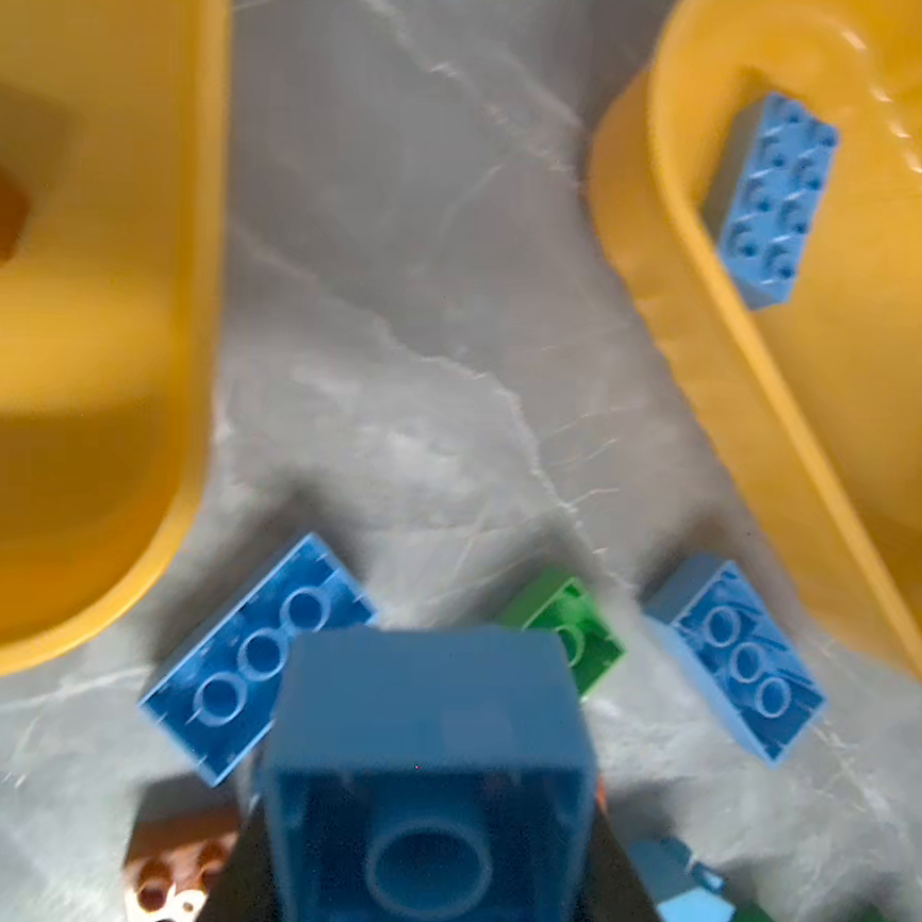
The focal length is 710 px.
Is the small blue brick seen at (x=711, y=624) too wide for the jaws at an opening of 7.9 centimetres?
=> Nope
What horizontal direction, left or right, takes the green brick seen at (x=555, y=606) to the small blue brick seen at (x=711, y=624) in this picture?
=> Right
